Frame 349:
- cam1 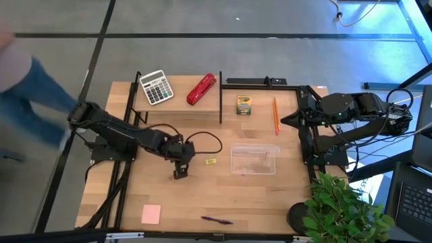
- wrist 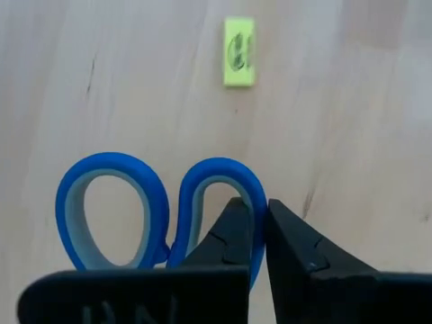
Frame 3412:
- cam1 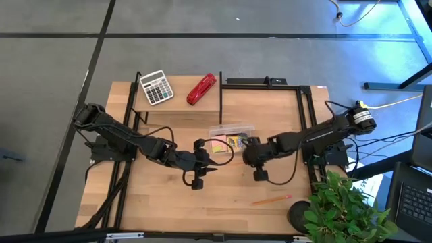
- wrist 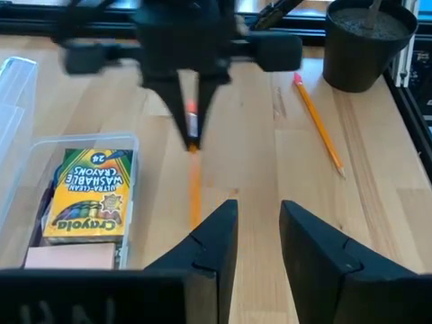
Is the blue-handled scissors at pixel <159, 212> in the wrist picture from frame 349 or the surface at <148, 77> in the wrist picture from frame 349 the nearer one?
The blue-handled scissors at pixel <159, 212> in the wrist picture from frame 349
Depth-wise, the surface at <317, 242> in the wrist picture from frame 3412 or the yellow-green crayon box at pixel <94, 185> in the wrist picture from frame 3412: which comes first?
The surface at <317, 242> in the wrist picture from frame 3412
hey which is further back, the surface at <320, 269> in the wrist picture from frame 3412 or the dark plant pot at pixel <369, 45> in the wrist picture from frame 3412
The dark plant pot at pixel <369, 45> in the wrist picture from frame 3412
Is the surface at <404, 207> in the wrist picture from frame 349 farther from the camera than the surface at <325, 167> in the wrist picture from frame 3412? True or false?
False
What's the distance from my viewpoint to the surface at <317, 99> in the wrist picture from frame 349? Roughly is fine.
20 cm
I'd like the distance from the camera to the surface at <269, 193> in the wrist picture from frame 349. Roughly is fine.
20 cm
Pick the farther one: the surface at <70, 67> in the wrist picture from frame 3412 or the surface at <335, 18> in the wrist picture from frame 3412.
The surface at <335, 18> in the wrist picture from frame 3412
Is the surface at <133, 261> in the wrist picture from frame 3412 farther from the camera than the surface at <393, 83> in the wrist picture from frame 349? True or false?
True
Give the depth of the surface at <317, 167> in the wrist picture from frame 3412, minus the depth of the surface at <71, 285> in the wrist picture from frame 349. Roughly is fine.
32 cm
